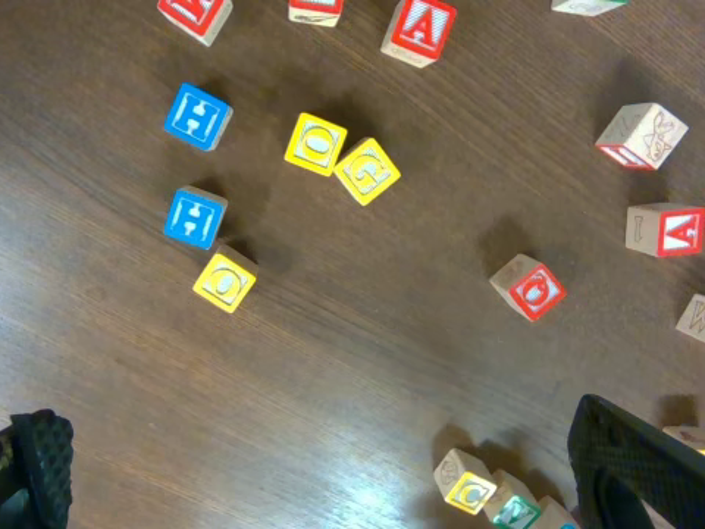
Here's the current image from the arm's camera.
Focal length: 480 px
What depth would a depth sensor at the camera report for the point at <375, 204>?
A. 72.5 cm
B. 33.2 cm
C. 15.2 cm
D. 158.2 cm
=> B
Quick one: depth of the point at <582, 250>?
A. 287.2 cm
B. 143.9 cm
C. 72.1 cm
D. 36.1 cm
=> D
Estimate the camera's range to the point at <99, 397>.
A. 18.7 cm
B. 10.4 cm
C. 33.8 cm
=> C
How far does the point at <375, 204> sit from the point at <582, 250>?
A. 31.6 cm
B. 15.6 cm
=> B
